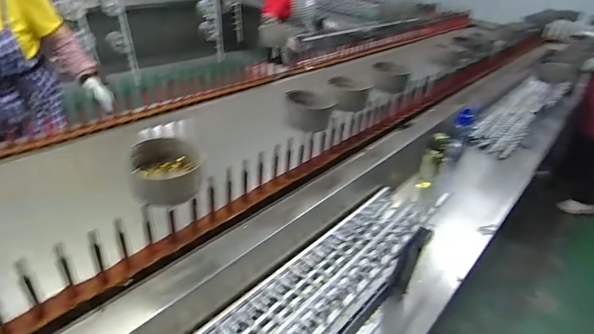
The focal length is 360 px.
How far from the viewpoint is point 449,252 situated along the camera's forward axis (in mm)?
1694

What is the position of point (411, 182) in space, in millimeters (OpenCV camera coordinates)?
(466, 62, 1476)

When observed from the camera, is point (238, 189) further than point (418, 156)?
No

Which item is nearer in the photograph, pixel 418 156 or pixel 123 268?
pixel 123 268

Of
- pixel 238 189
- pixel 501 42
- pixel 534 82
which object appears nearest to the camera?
pixel 238 189

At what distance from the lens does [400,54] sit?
6.590ft

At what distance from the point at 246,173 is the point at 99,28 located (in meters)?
2.079

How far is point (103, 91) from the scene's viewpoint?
4.826 feet

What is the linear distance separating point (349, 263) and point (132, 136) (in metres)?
0.883

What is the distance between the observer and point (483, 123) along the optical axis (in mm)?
1916

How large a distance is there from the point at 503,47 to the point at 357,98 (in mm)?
1299

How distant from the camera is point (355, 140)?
126.9cm

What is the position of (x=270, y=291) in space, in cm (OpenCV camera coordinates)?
(-6.5, 30.3, 88.4)

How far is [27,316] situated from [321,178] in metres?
0.812

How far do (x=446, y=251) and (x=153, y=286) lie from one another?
1384 mm

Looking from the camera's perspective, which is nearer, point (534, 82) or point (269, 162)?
point (269, 162)

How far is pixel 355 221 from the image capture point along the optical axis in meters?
1.146

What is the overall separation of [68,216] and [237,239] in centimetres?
38.3

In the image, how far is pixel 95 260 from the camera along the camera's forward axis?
0.673 meters

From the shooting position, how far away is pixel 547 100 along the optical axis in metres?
2.162

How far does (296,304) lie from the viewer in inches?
34.50

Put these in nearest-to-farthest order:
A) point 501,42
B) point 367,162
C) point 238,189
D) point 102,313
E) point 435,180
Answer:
1. point 102,313
2. point 238,189
3. point 367,162
4. point 435,180
5. point 501,42

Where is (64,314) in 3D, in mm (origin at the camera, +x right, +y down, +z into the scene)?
(-431, 273, 673)
